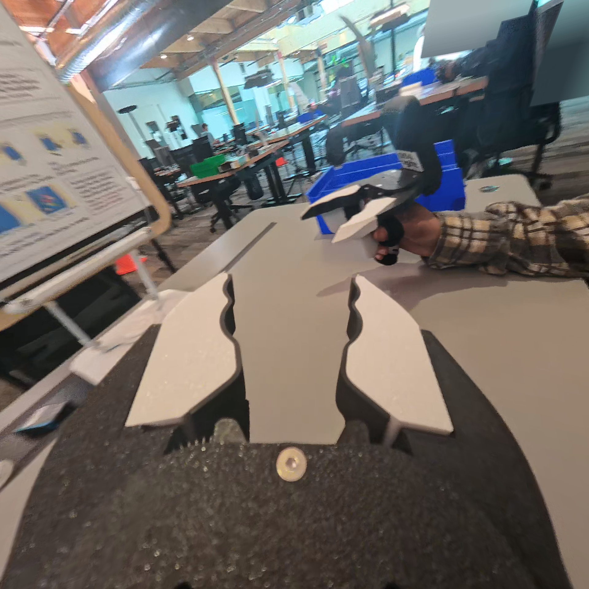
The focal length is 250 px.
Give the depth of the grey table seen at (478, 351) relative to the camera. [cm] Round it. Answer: 26
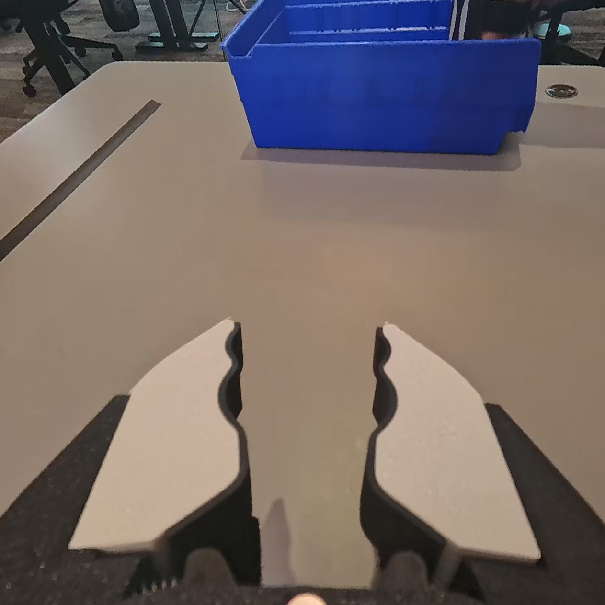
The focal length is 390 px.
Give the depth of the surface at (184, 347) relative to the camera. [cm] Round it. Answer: 11
